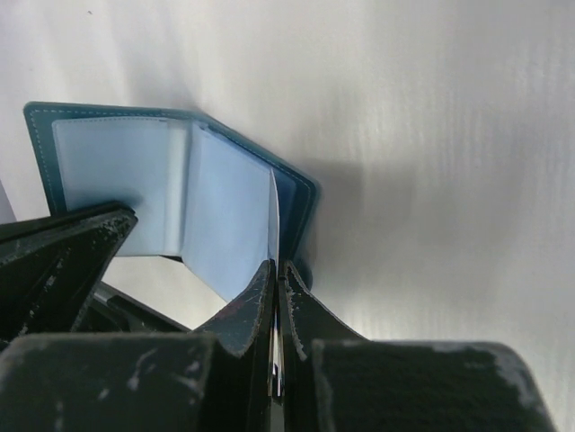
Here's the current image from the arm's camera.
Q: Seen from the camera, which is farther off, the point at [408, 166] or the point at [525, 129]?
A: The point at [408, 166]
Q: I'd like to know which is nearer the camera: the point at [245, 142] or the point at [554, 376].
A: The point at [554, 376]
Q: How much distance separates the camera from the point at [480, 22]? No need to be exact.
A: 10 centimetres
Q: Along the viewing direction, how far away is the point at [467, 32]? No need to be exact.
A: 10 centimetres
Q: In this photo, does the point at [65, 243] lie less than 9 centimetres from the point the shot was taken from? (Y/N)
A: N
